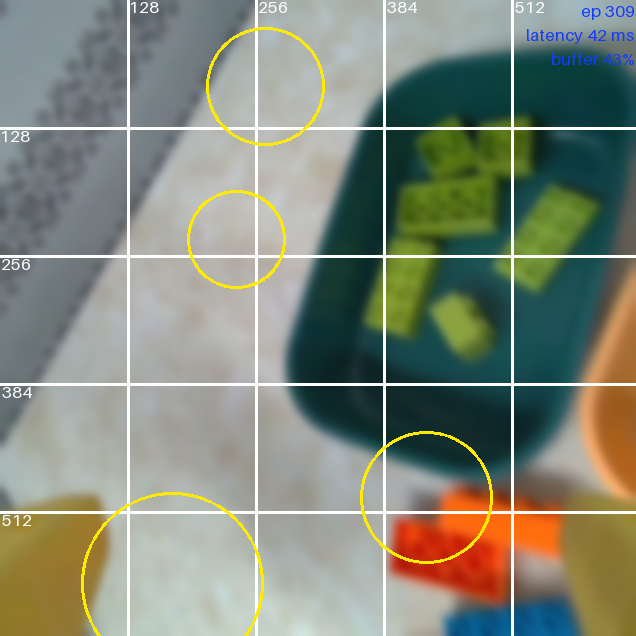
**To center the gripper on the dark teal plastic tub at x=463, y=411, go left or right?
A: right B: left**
A

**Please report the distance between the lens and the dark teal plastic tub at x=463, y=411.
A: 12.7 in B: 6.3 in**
A

